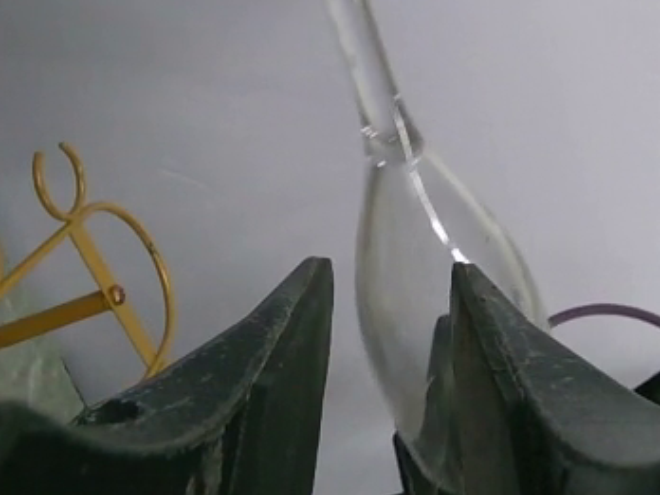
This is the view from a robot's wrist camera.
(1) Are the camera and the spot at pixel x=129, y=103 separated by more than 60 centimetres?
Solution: yes
